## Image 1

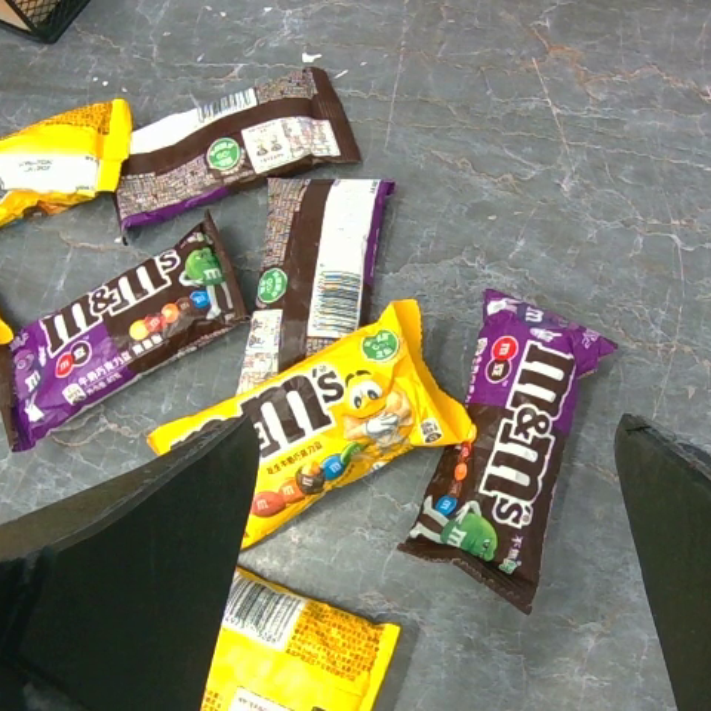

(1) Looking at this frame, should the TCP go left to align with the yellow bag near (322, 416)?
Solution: Yes
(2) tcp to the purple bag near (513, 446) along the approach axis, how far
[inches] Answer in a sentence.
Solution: Along the tool axis, the purple bag near (513, 446) sits beyond the tool tip by 2 inches.
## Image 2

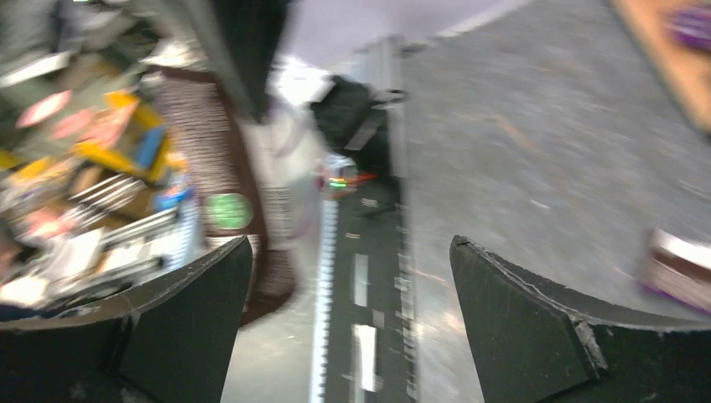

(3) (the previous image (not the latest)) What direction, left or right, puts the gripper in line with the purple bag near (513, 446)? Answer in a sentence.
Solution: For alignment with the purple bag near (513, 446), the direction of travel is right.
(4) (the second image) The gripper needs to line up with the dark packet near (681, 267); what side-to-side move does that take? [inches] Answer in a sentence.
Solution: In the left-right direction, the dark packet near (681, 267) is displaced from the claw by 11 inches to the right.
